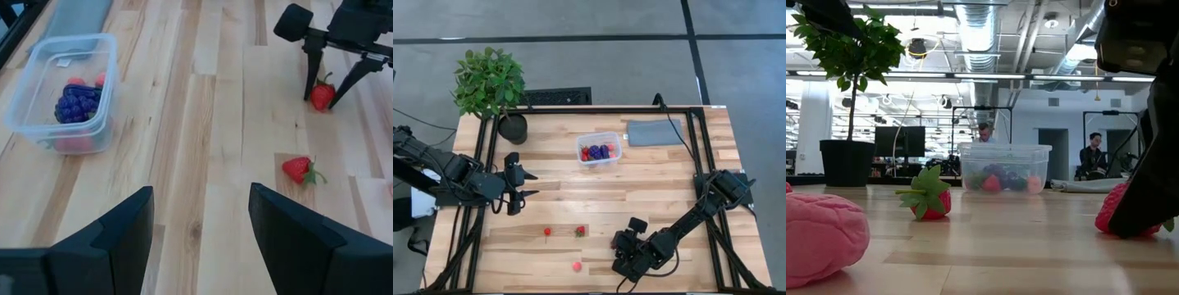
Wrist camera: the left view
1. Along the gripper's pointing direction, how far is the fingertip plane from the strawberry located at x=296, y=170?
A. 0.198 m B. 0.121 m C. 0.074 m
A
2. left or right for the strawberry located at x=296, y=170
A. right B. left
A
